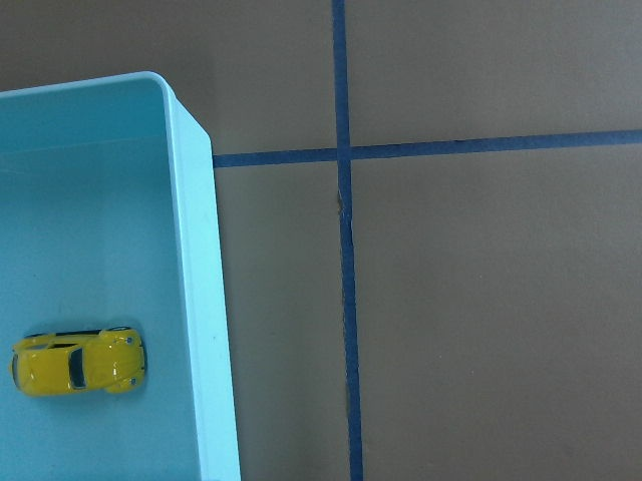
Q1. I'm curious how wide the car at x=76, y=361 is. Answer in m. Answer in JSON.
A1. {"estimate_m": 0.049}

